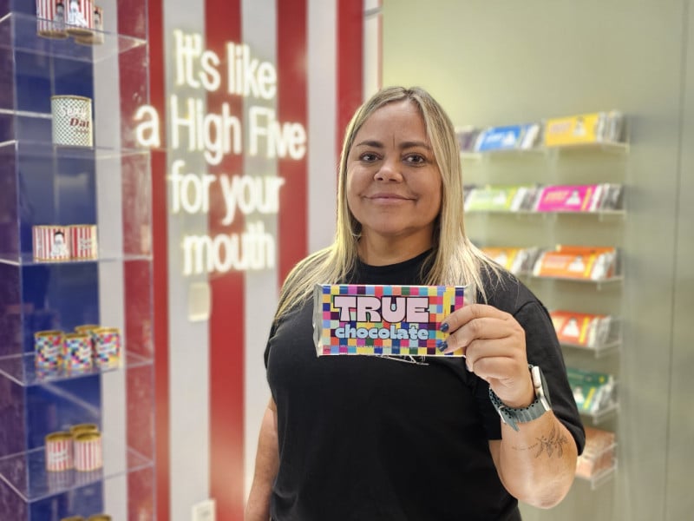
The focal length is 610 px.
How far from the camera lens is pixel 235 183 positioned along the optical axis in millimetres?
3447

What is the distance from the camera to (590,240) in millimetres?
3076

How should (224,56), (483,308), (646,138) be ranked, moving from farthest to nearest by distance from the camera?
1. (224,56)
2. (646,138)
3. (483,308)

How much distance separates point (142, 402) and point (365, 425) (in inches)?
65.7

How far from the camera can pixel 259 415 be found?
3705 mm

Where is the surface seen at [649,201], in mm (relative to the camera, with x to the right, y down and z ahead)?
(1407, -273, 2859)

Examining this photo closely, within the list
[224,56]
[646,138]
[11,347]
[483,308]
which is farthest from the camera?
[224,56]

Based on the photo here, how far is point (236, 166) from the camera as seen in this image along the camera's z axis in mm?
3467

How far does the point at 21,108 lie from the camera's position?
2393 millimetres

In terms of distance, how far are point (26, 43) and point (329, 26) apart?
78.6 inches

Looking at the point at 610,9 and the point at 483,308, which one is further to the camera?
the point at 610,9

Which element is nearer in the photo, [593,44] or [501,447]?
[501,447]

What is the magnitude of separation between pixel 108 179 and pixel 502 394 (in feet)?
7.03

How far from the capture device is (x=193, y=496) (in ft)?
11.0

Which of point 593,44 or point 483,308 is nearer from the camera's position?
point 483,308

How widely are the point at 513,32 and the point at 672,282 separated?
1.55 m

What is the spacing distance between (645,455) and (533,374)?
223 cm

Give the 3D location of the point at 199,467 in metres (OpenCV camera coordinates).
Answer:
(-0.81, 1.14, 3.38)

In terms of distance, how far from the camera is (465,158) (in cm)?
361

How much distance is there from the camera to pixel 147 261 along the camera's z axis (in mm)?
2637

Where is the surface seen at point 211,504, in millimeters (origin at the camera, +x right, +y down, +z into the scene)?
(-755, 1357, 3414)

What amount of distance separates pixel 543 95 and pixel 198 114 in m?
1.82

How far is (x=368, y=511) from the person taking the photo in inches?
52.1
